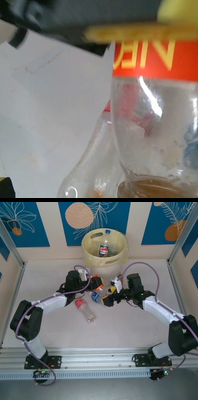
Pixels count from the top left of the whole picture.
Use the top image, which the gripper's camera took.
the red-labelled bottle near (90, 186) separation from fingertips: 0.213 m
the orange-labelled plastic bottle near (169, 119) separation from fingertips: 0.034 m
